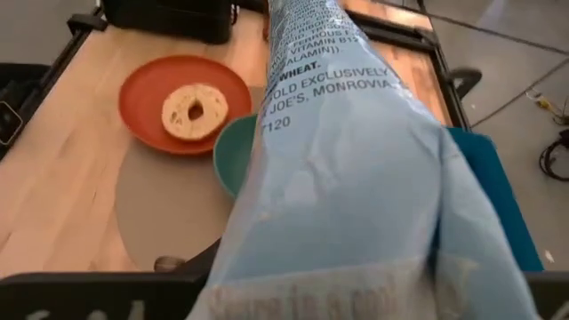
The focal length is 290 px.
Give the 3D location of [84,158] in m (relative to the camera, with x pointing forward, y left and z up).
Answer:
(0.388, 0.268, 0.005)

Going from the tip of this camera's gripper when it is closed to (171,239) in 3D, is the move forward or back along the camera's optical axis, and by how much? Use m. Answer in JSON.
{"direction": "forward", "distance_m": 0.252}

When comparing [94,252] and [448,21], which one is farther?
[448,21]

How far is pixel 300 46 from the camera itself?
3.52 inches

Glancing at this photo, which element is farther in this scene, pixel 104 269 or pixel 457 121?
pixel 457 121

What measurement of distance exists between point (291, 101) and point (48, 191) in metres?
0.41

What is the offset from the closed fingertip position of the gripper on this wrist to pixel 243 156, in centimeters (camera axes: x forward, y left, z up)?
(30.2, 6.5, 2.6)

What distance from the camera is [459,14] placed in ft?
9.62

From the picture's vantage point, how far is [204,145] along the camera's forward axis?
427 mm

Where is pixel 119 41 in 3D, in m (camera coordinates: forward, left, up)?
(0.513, 0.291, 0.217)

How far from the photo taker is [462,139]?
1.665 feet

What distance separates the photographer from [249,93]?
18.72 inches

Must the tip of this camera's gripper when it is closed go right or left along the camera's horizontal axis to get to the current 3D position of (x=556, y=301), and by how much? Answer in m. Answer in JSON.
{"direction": "right", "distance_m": 0.024}

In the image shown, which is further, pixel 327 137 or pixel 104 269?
pixel 104 269

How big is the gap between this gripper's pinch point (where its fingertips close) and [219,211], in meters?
0.31

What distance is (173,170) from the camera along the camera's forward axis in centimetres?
40.9

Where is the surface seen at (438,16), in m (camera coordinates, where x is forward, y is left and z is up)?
(2.815, -1.549, 1.438)

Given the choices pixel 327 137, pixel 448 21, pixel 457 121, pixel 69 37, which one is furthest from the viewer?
pixel 448 21

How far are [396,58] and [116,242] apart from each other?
0.68 metres

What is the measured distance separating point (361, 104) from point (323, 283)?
0.04 m

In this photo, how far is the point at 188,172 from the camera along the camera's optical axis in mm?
412

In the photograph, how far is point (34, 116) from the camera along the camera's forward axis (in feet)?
1.32

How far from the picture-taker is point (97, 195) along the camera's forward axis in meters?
0.37

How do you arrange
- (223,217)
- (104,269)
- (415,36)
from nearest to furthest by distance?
(104,269), (223,217), (415,36)

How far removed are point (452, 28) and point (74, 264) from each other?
3.39 metres

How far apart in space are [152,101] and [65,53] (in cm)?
18.0

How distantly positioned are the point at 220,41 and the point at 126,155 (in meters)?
0.29
